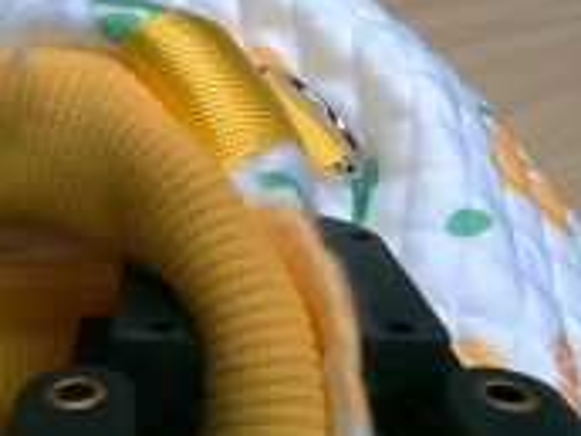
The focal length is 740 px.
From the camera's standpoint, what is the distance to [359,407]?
0.072 meters

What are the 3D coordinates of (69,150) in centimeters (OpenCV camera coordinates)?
(-2.5, -0.8, 7.9)

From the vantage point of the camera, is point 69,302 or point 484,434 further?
point 69,302

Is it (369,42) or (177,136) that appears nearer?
(177,136)

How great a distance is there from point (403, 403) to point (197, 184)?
3.1 centimetres

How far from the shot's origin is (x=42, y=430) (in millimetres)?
60

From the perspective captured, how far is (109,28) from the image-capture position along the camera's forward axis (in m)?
0.084

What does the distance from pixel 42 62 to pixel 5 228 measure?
0.024 meters

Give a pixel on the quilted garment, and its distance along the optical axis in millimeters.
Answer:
(204, 187), 77 millimeters

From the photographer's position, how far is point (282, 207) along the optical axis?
8.5cm

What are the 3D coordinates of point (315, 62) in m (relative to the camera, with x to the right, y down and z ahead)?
(0.004, -0.028, 0.135)

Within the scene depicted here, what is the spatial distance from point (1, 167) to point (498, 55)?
0.406 meters

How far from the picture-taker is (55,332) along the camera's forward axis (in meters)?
0.095

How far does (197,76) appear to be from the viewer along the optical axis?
0.086m

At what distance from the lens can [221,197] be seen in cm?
7.8

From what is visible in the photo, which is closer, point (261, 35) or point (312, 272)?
point (312, 272)

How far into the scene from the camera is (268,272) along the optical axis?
0.249ft

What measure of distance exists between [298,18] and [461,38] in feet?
1.103
